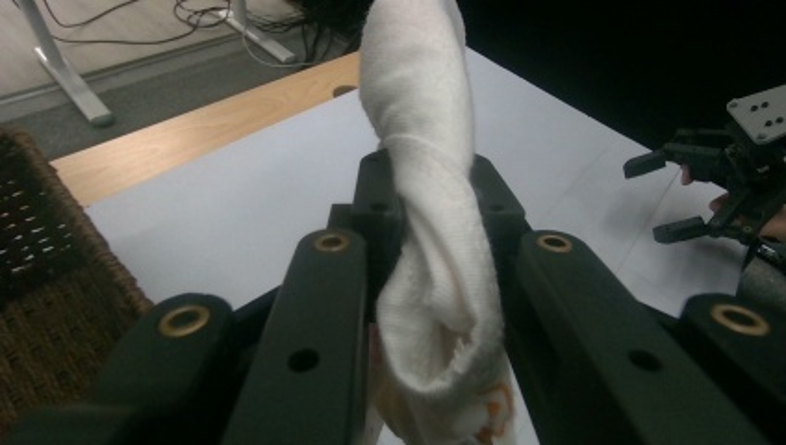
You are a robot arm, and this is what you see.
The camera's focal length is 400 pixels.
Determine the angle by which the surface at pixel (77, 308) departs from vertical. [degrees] 89
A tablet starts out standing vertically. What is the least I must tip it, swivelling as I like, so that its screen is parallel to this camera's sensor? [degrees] 48
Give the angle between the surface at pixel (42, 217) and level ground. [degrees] 90
